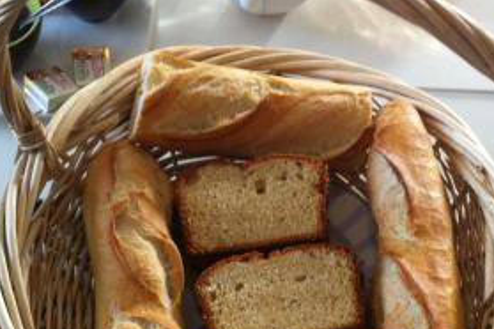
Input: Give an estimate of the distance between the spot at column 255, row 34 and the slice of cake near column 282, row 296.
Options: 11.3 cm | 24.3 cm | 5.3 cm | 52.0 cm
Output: 24.3 cm
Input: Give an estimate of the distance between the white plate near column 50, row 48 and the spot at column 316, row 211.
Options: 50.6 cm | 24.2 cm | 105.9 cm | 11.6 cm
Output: 24.2 cm
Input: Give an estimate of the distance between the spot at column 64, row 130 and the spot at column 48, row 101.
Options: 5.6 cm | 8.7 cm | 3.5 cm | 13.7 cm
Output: 8.7 cm
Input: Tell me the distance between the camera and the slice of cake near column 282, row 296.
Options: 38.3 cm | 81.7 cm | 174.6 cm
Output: 81.7 cm
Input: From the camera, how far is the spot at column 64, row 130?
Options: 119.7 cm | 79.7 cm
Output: 79.7 cm
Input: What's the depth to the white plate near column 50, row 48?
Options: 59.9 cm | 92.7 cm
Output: 92.7 cm
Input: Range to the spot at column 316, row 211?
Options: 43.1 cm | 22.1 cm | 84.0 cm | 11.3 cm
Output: 84.0 cm
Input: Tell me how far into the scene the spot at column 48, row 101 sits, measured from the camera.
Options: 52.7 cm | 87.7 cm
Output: 87.7 cm
